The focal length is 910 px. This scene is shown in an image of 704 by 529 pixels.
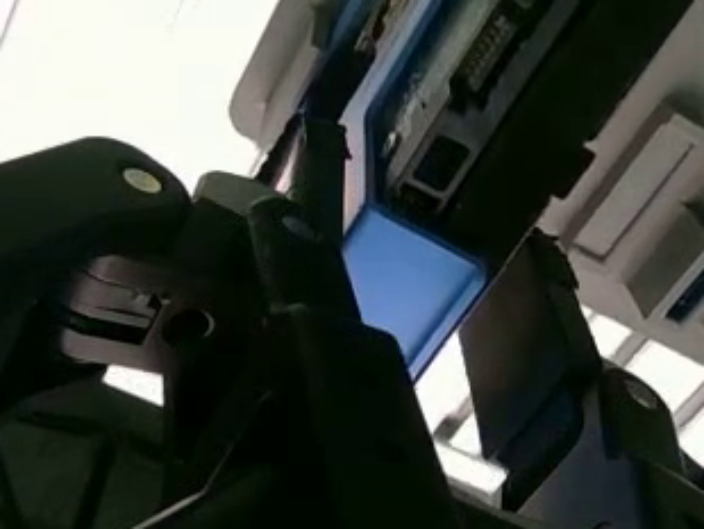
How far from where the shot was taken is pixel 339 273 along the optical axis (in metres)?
0.108

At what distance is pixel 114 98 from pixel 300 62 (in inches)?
2.62

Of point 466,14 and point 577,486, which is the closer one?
point 577,486

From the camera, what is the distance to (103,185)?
0.334 feet

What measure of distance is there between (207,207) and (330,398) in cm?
4.1

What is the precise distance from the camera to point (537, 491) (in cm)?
11.7

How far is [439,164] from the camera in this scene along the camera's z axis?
132 millimetres

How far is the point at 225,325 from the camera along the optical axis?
4.25 inches

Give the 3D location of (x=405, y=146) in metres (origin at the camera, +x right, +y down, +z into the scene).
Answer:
(0.008, -0.018, 0.135)

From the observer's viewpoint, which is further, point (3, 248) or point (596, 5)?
point (596, 5)

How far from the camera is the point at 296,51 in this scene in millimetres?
271

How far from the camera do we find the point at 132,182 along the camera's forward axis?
4.12 inches

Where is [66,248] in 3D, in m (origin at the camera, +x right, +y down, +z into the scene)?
(-0.029, -0.002, 0.092)

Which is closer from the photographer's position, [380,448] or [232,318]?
[380,448]

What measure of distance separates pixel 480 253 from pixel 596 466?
4.2cm

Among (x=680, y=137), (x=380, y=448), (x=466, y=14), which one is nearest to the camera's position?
(x=380, y=448)

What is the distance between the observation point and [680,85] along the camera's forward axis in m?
0.279

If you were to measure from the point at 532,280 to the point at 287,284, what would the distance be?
55 mm

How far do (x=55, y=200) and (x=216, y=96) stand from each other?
0.658 ft

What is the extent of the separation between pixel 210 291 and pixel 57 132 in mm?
211

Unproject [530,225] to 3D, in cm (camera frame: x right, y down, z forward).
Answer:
(2.7, -0.6, 13.7)

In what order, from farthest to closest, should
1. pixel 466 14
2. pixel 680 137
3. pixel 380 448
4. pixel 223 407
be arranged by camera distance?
1. pixel 680 137
2. pixel 466 14
3. pixel 223 407
4. pixel 380 448

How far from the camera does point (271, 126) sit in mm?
274
